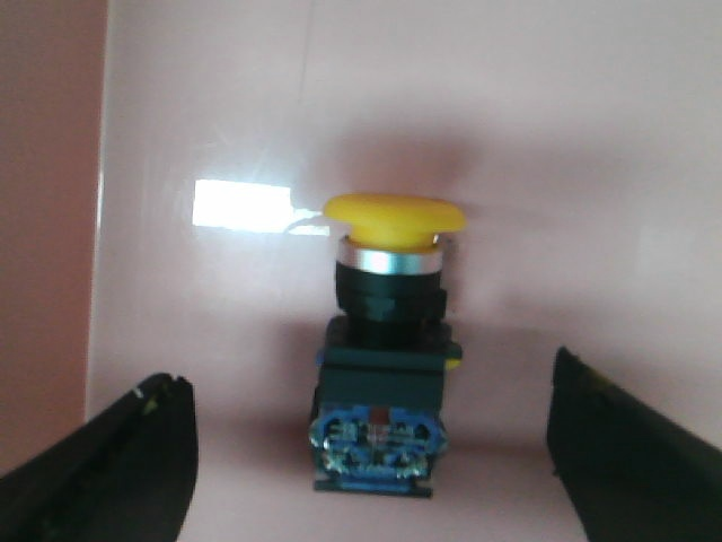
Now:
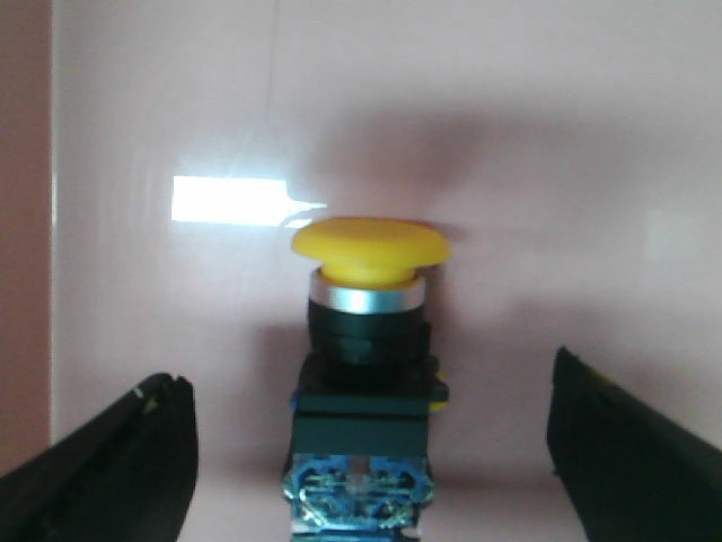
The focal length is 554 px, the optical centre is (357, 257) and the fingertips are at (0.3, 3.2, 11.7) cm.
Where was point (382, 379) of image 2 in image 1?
[403, 337]
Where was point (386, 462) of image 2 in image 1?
[404, 414]
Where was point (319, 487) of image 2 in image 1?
[342, 435]
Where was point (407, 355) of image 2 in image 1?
[425, 316]
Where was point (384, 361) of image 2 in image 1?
[405, 320]
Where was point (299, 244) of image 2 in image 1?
[330, 208]
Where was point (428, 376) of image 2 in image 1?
[442, 339]
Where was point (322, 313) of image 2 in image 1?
[349, 273]
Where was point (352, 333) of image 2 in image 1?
[377, 292]
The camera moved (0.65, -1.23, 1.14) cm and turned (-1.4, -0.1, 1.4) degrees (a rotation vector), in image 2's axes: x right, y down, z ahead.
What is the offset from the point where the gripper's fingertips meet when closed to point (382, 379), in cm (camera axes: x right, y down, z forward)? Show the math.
In image 1: (403, 337)
Lens distortion: small
Corrected for the turn = (403, 337) rotated by (1.4, 0.1, -1.4) degrees = (406, 322)
Shift in y = 322 - 379 = -57 px
Pixels from centre = 322 - 257 = 65 px
Depth = (focal length · move down - pixels from centre · move ahead) / shift = (554 · (-1.23) - 65 · 1.14) / (-57) = (-681.42 - 74.1) / (-57) = -755.52 / (-57) = 13.3 cm
Right of the camera = (x - centre x) · depth / focal length = (382 - 357) · 13.3 / 554 = 0.6 cm
Down from the camera = (y - centre y) · depth / focal length = (379 - 257) · 13.3 / 554 = 2.9 cm
From the fingertips = (right, down, depth) - fingertips = (0.6, 2.9, 13.3) - (0.3, 3.2, 11.7) = (0.3, -0.3, 1.6) cm
Would the fingertips close on that exact spot? no
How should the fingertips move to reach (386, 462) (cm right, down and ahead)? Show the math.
In image 1: (404, 414)
Lens distortion: small
Corrected for the turn = (404, 414) rotated by (1.4, 0.1, -1.4) degrees = (408, 398)
Shift in y = 398 - 462 = -64 px
Pixels from centre = 398 - 257 = 141 px
Depth = (focal length · move down - pixels from centre · move ahead) / shift = (554 · (-1.23) - 141 · 1.14) / (-64) = (-681.42 - 160.74) / (-64) = -842.16 / (-64) = 13.2 cm
Right of the camera = (x - centre x) · depth / focal length = (386 - 357) · 13.2 / 554 = 0.7 cm
Down from the camera = (y - centre y) · depth / focal length = (462 - 257) · 13.2 / 554 = 4.9 cm
From the fingertips = (right, down, depth) - fingertips = (0.7, 4.9, 13.2) - (0.3, 3.2, 11.7) = (0.4, 1.7, 1.5) cm
Would the fingertips close on that exact spot? no
